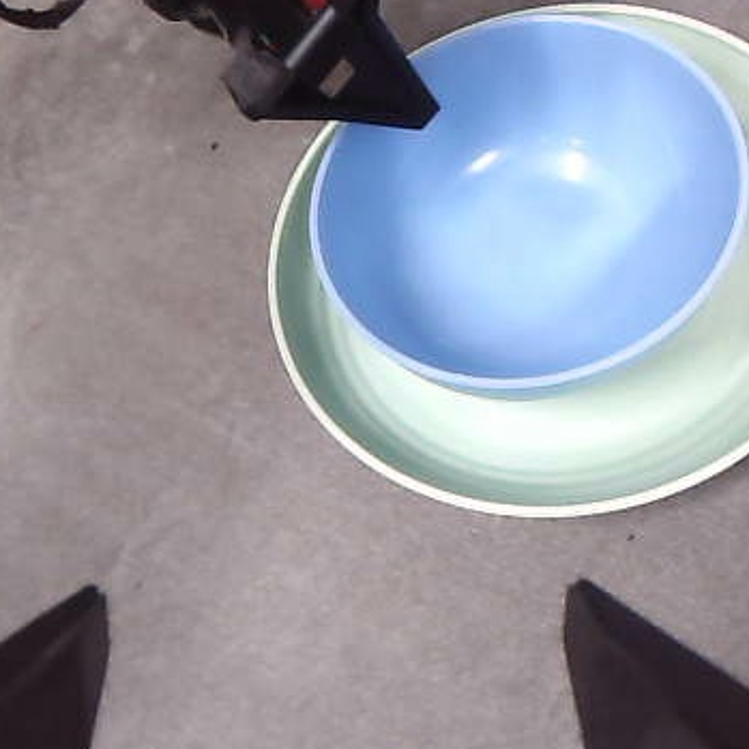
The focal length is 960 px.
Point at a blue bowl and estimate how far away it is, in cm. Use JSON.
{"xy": [520, 245], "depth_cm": 36.2}
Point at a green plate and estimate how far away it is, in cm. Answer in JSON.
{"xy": [644, 430], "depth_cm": 32.2}
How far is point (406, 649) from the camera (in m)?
0.318
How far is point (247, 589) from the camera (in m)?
0.341
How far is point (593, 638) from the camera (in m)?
0.108
